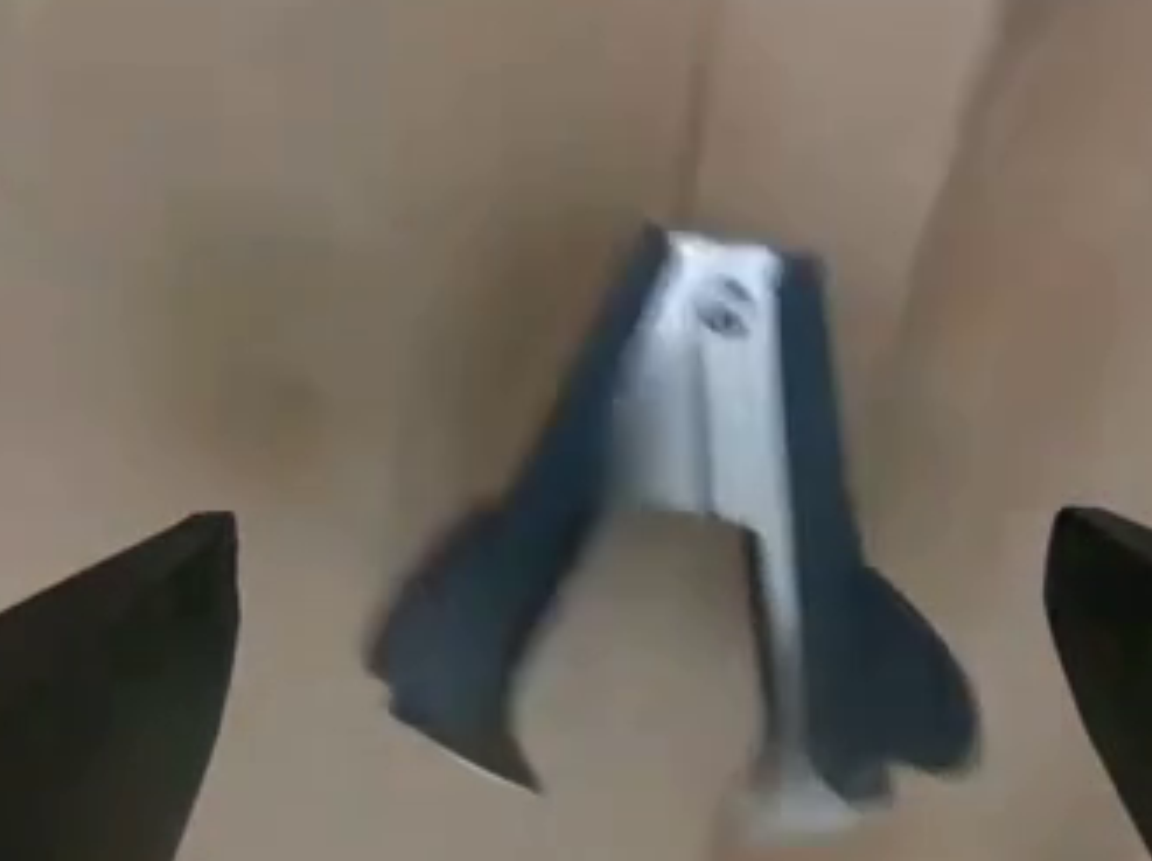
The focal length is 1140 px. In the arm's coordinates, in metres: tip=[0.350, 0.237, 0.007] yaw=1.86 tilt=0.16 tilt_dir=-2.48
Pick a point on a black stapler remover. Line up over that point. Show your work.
Black stapler remover: at (691, 421)
Going straight down, the gripper lands at: (652, 489)
Error right in the picture ≈ 0.003 m
Error up in the picture ≈ 0.013 m
Picture right, in the arm's axes = (cos(yaw), sin(yaw)) = (cos(1.86), sin(1.86)) = (-0.285, 0.958)
Picture up, in the arm's axes = (-sin(yaw), cos(yaw)) = (-0.958, -0.285)
Move = error right × picture right + error up × picture up = 0.003 × (-0.285, 0.958) + 0.013 × (-0.958, -0.285) = (-0.013, -0.001) m
New position = tip + move = (0.350, 0.237) + (-0.013, -0.001) = (0.337, 0.236) m
Length of the move = √((-0.013)² + (-0.001)²) = 0.013 m
Lined up already (within 0.02 m)? 0.013 < 0.02, so yes
